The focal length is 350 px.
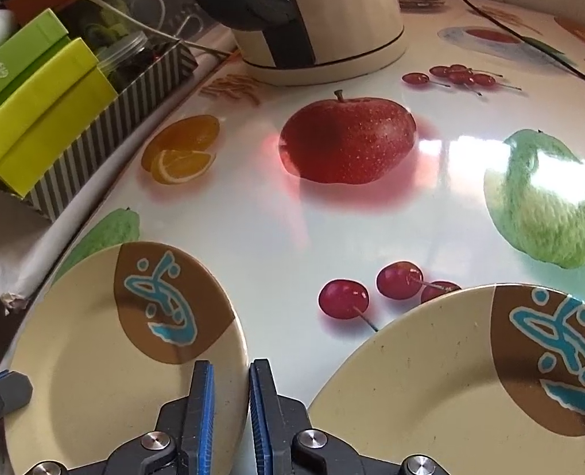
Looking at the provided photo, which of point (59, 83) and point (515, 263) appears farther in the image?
point (59, 83)

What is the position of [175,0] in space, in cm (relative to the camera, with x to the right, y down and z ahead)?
(-12.7, -30.2, 35.2)

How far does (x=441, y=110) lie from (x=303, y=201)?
0.108 metres

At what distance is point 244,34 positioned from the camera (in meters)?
0.236

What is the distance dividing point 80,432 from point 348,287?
0.143m

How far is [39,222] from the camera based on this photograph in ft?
0.851

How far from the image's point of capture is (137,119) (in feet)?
0.978

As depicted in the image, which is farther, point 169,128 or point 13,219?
point 13,219

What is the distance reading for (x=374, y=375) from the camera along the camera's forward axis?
0.347 ft

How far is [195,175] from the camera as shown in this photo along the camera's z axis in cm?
21.7

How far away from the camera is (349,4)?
198mm

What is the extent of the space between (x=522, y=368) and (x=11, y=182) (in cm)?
37.2

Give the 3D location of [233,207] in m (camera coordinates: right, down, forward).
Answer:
(-0.032, -0.017, 0.191)

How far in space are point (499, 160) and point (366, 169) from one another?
7.5 centimetres

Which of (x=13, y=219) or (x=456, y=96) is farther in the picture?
(x=13, y=219)

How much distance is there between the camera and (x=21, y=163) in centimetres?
24.4

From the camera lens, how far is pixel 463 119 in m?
0.186

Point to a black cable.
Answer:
(513, 33)
